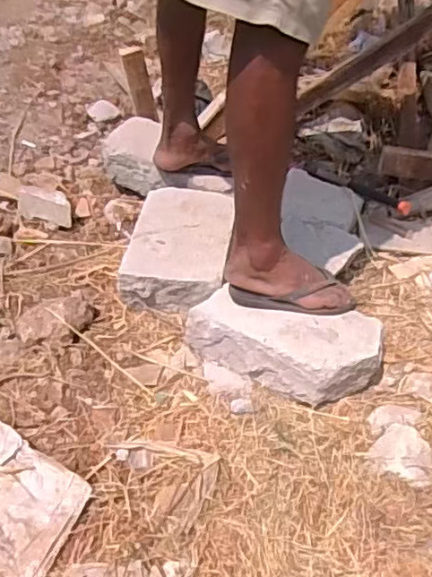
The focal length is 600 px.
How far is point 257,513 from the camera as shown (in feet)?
2.710

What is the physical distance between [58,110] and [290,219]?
1052mm

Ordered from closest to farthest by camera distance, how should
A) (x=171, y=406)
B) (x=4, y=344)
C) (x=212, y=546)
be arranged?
(x=212, y=546) < (x=171, y=406) < (x=4, y=344)

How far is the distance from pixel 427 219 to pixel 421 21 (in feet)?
1.537

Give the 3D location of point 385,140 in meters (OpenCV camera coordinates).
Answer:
(0.507, -0.439, 1.821)

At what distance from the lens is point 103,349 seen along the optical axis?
1104mm

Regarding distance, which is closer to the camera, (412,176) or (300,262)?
(300,262)

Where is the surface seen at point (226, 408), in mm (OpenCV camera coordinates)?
(17, 201, 992)

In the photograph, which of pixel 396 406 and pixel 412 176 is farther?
pixel 412 176

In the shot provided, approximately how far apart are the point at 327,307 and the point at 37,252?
679 mm

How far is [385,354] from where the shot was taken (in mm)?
1145

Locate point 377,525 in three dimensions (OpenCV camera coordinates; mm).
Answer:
(223, 327, 805)

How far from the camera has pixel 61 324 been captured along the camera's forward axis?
1.112 meters

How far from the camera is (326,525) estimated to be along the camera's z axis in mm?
803

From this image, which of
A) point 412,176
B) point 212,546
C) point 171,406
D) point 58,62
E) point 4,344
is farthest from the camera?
point 58,62

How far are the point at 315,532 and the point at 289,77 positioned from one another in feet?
2.080

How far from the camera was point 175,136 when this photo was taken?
1.370m

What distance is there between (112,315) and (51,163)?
721 millimetres

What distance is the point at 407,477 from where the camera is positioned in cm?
87.9

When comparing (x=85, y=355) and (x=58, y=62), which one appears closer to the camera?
(x=85, y=355)

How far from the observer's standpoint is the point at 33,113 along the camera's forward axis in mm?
2002

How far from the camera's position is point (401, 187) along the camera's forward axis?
1.671 m

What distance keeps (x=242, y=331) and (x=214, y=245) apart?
0.893 ft
